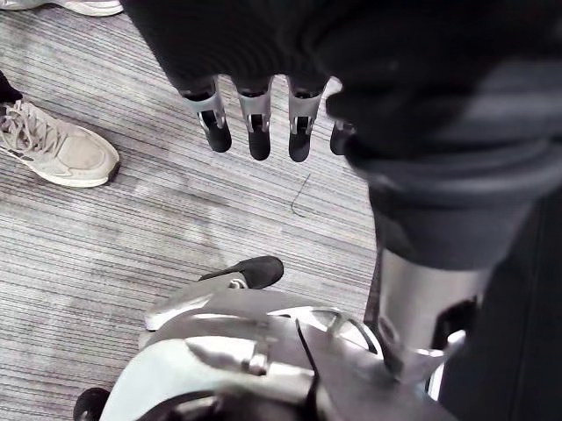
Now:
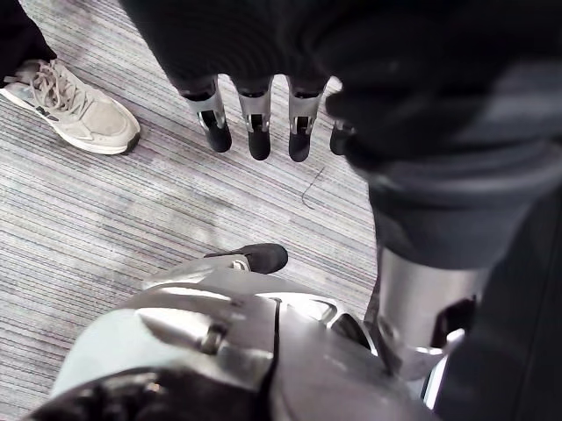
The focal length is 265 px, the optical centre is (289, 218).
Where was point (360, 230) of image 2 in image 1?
[351, 232]
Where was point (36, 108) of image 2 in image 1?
[8, 150]
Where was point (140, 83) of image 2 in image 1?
[113, 109]
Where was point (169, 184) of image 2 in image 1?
[155, 210]
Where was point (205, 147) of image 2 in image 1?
[188, 168]
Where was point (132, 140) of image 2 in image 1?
[112, 170]
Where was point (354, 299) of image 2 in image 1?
[352, 300]
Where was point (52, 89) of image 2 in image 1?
[22, 130]
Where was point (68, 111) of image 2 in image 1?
[42, 150]
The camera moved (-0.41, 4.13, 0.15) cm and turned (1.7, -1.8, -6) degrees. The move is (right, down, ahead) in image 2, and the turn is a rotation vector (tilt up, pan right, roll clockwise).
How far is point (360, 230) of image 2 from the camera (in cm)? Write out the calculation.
Match in image 1: (351, 232)
Lens distortion: small
With the camera's turn undone = (351, 232) rotated by (-1.7, 1.8, 6) degrees = (358, 247)
Shift in y = 247 - 230 = 17 px
Pixels from centre = 247 - 218 = 29 px
Depth = (focal length × move down - pixels from centre × move ahead) / shift = (265 × 4.13 - 29 × 0.15) / 17 = (1094.45 - 4.35) / 17 = 1090.1 / 17 = 64.1 cm
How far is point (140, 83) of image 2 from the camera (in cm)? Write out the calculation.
Match in image 1: (113, 109)
Lens distortion: small
With the camera's turn undone = (113, 109) rotated by (-1.7, 1.8, 6) degrees = (138, 103)
Shift in y = 103 - 83 = 20 px
Pixels from centre = 103 - 218 = -115 px
Depth = (focal length × move down - pixels from centre × move ahead) / shift = (265 × 4.13 - (-115) × 0.15) / 20 = (1094.45 - (-17.25)) / 20 = 1111.7 / 20 = 55.6 cm
